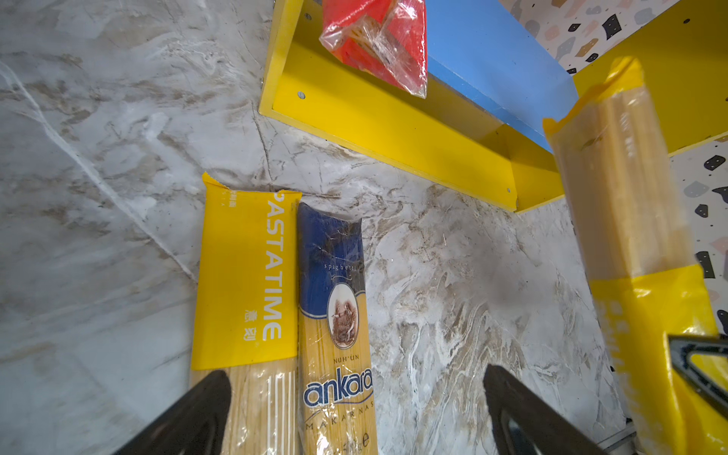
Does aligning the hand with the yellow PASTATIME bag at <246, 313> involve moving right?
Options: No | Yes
No

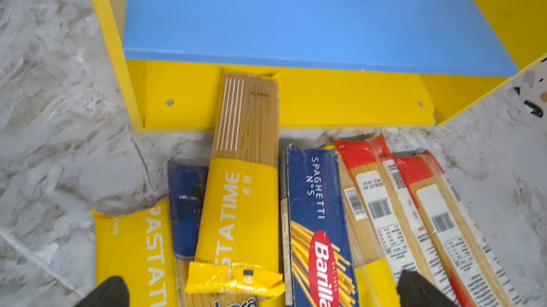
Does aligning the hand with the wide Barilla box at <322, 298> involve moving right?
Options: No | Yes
Yes

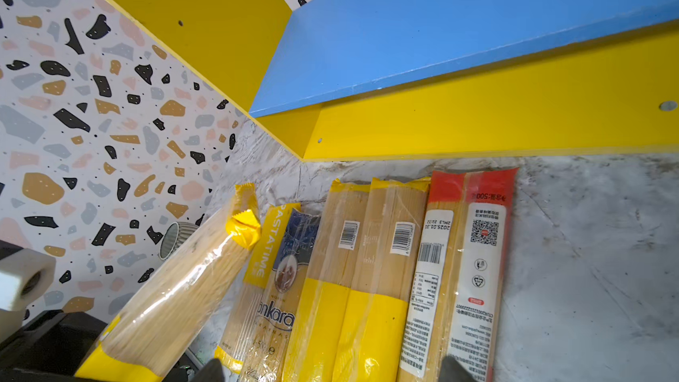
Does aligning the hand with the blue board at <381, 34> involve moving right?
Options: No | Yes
Yes

